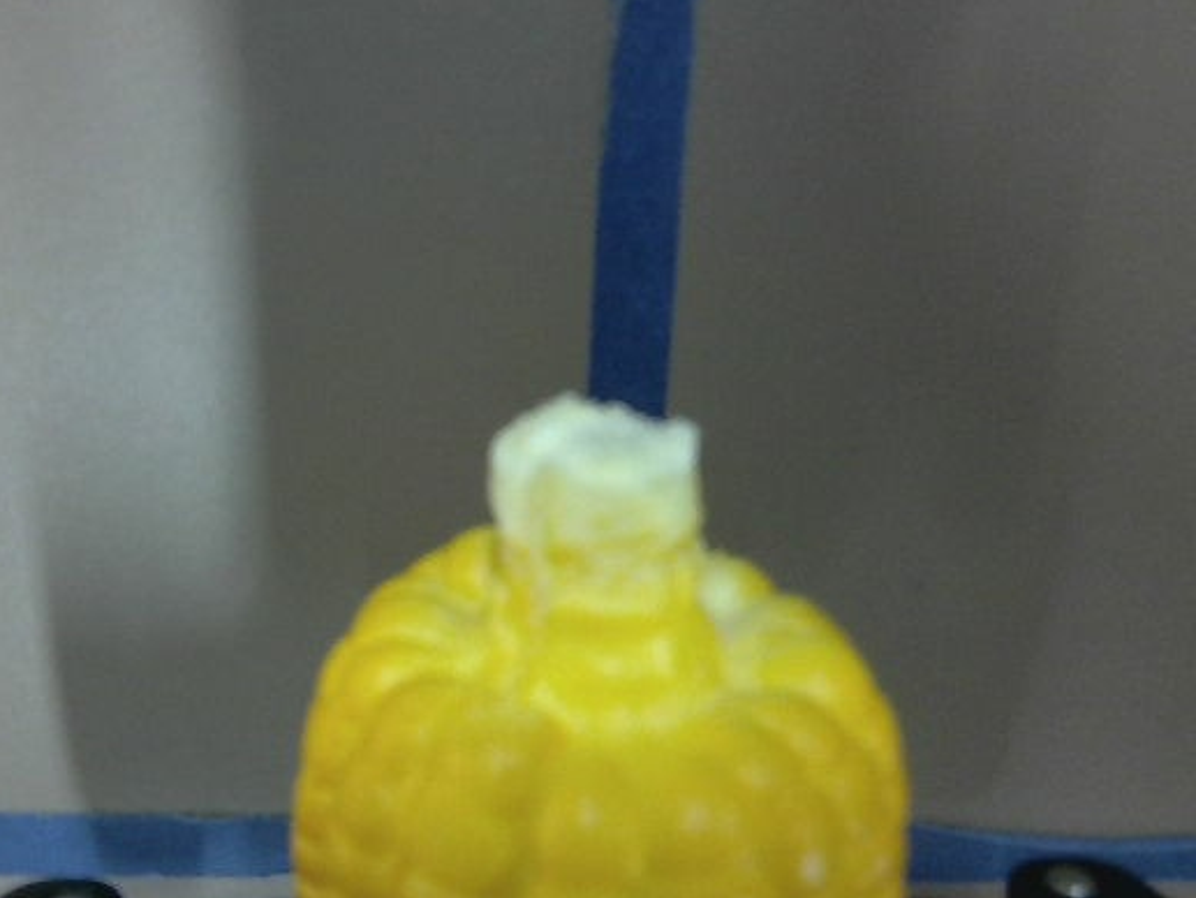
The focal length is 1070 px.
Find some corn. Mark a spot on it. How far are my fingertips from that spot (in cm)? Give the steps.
Where the fingertips would meet: pixel (545, 826), depth ≈ 16.0 cm
Corn: pixel (607, 783), depth ≈ 9.8 cm
Ahead = object depth - fingertip depth = 9.8 - 16.0 = -6.2 cm
Right of the fingertips ≈ 0.1 cm
Down from the fingertips ≈ -2.6 cm
Distance = √(ahead² + right² + down²) = √((-6.2)² + 0.1² + (-2.6)²) = 6.7 cm
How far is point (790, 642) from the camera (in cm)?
11.3
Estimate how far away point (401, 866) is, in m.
0.097
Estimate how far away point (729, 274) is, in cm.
13.1
